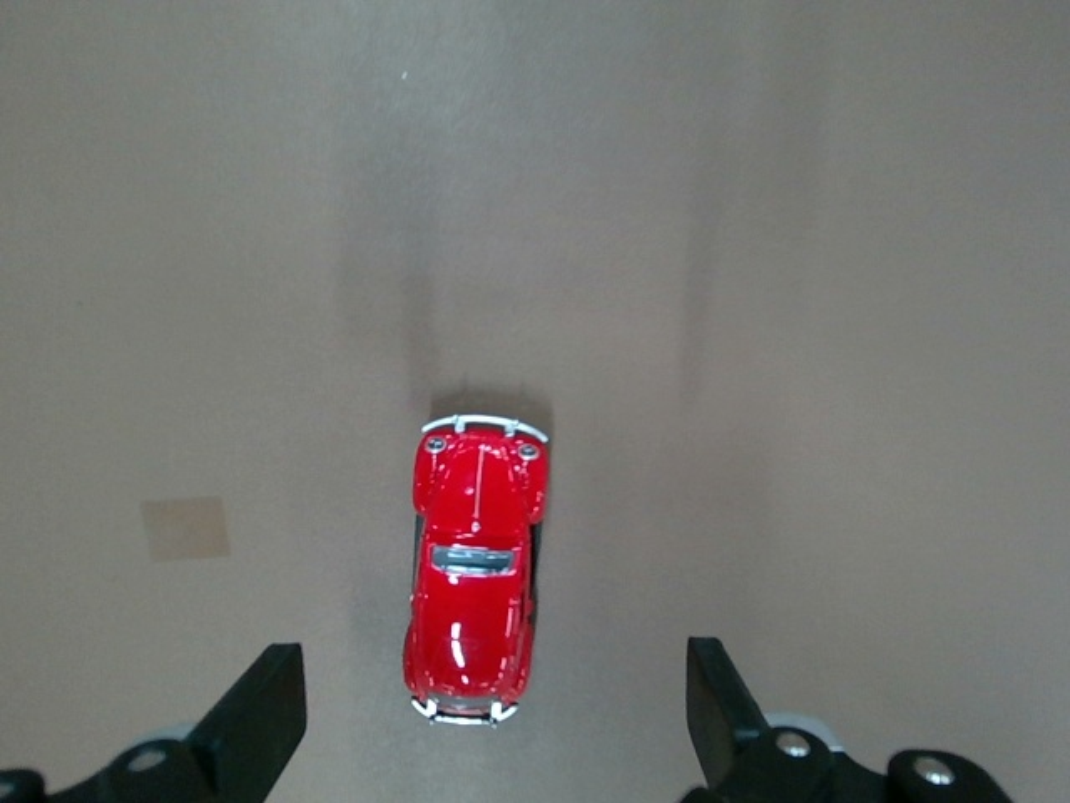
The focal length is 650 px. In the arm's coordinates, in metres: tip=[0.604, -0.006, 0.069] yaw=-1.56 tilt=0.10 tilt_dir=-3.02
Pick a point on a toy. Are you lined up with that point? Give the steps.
Toy: at (477, 569)
Going straight down, the gripper lands at: (506, 573)
Gap right in the image ~ -0.010 m
Gap up in the image ~ 0.002 m
Image right, in the arm's axes = (cos(yaw), sin(yaw)) = (cos(-1.56), sin(-1.56)) = (0.011, -1.000)
Image up, in the arm's axes = (-sin(yaw), cos(yaw)) = (1.000, 0.011)
Move = gap right * image right + gap up * image up = -0.010 * (0.011, -1.000) + 0.002 * (1.000, 0.011) = (0.002, 0.010) m
Target = tip + move = (0.604, -0.006) + (0.002, 0.010) = (0.606, 0.004) m
Length of the move = sqrt(0.002**2 + 0.010**2) = 0.010 m
Lined up (within 0.02 m)? 0.010 < 0.02, so yes
